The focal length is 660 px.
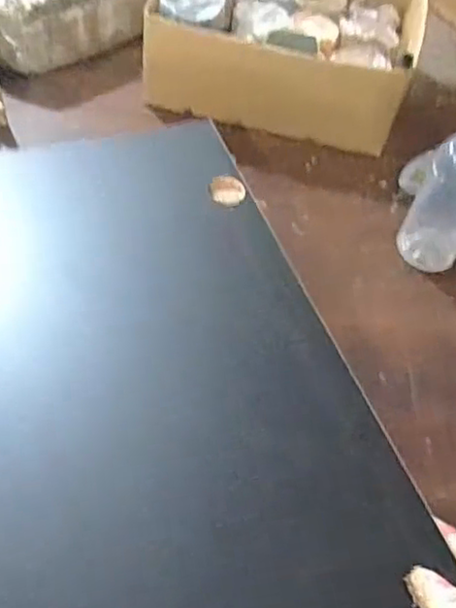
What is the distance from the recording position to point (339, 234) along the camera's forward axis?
0.719 m

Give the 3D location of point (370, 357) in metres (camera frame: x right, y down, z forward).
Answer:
(0.135, 0.051, 0.635)

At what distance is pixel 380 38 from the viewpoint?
2.576 feet

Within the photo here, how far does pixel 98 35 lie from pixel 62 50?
5.5 cm

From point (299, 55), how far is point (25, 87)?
33.7 centimetres

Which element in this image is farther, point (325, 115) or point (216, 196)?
point (325, 115)

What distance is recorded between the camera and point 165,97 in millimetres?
775

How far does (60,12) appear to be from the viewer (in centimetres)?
75.9

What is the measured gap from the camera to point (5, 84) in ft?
2.579

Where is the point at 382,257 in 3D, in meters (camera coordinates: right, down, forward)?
(0.166, -0.050, 0.710)

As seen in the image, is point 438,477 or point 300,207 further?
point 300,207

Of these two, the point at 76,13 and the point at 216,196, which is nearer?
the point at 216,196

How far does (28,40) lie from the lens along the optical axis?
76.0cm

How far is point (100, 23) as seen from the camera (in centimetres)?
81.4

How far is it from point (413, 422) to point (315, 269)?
0.181 metres

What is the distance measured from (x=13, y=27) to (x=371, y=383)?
1.858 feet

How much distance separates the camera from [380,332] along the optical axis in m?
0.653

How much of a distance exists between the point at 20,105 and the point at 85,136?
0.091m

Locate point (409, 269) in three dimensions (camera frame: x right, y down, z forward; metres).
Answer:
(0.193, -0.037, 0.706)

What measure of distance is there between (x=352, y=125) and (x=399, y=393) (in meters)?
0.332

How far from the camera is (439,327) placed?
2.174 ft

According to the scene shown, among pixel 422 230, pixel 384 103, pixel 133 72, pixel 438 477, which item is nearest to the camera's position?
pixel 438 477

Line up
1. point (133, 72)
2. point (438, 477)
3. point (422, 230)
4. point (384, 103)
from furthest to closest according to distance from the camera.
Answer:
1. point (133, 72)
2. point (384, 103)
3. point (422, 230)
4. point (438, 477)
